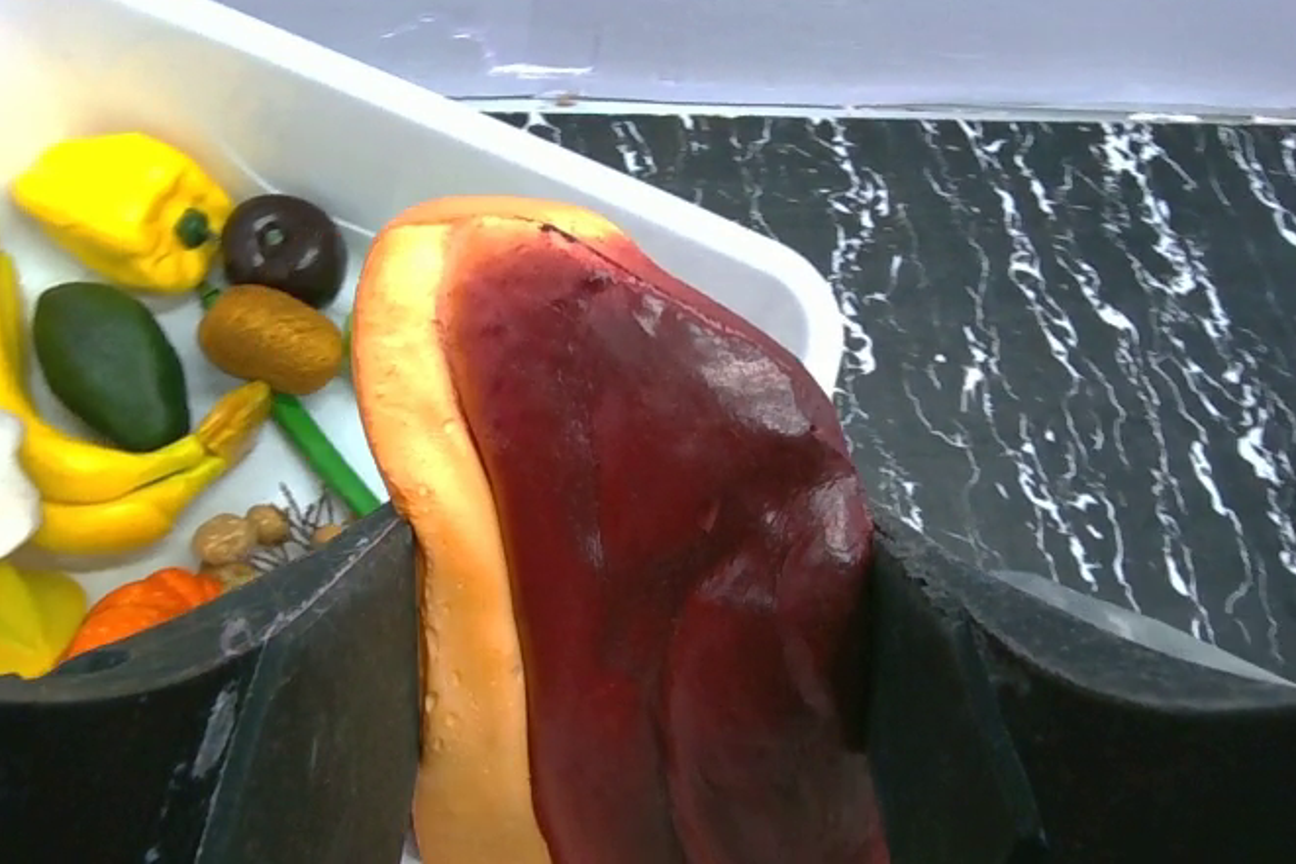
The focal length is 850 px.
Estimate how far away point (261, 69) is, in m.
0.359
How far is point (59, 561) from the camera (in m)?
0.359
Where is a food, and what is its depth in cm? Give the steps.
Position in the image: (112, 369)
Opposite edges: (69, 283), (152, 450)
Size in the image = sqrt((152 - 69)^2 + (450 - 283)^2) = 186 px
Actual size ≈ 8.6 cm
Distance from the camera = focal length * actual size / size in the image = 850 * 8.6 / 186 = 39.3 cm
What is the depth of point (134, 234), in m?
0.384
